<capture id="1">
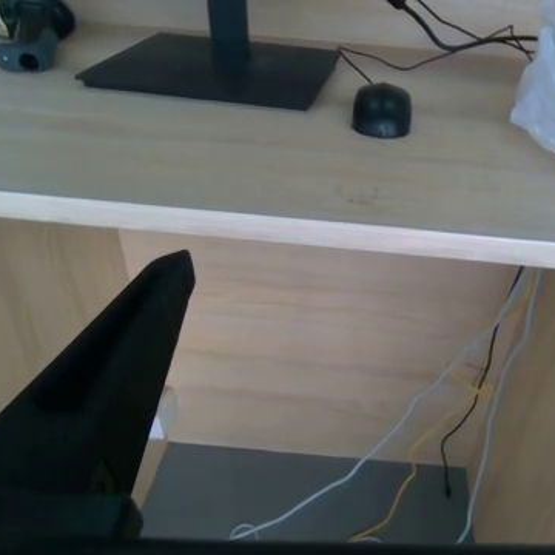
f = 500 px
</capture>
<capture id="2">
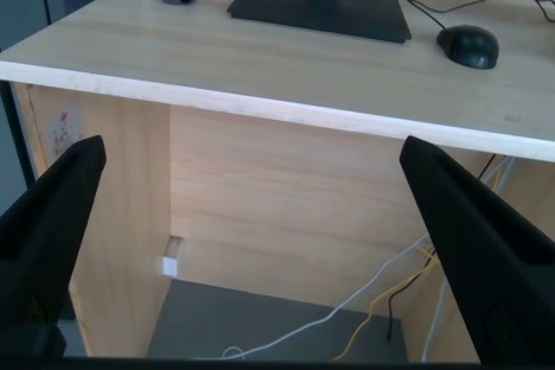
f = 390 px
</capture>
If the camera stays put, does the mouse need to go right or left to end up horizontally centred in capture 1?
left
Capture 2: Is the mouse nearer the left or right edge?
right
